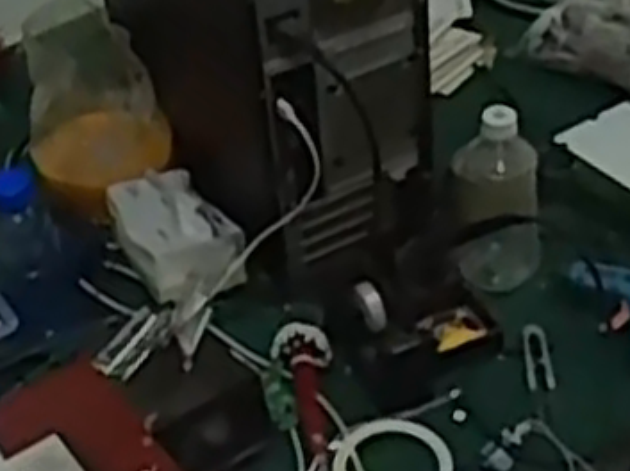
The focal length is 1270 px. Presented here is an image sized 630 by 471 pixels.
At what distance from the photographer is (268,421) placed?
107.6cm

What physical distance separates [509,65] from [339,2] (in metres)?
0.44

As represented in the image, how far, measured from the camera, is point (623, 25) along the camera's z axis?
1.38m

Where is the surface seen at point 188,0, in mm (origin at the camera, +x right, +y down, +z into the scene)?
(-114, -211, 1131)

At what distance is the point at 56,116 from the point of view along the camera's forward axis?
1246 mm

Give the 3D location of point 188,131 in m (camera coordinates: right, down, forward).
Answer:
(-0.129, -0.106, 1.284)

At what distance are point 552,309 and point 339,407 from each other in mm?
216

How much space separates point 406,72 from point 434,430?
1.027 feet

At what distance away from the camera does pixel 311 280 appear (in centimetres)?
124.5

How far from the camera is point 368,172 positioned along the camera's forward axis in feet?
3.71

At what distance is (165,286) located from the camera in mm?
1186

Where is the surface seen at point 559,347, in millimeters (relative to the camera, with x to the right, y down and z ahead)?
(215, 98, 1142)

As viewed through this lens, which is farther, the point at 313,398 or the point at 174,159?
the point at 174,159

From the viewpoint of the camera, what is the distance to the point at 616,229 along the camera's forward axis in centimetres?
123.5

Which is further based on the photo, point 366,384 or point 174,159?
point 174,159

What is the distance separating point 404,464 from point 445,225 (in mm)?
286

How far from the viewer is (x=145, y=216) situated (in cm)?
121.0

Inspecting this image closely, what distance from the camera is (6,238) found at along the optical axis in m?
1.16

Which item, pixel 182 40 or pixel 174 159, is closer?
pixel 182 40

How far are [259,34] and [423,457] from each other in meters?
0.38

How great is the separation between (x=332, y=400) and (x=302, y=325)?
0.07 metres
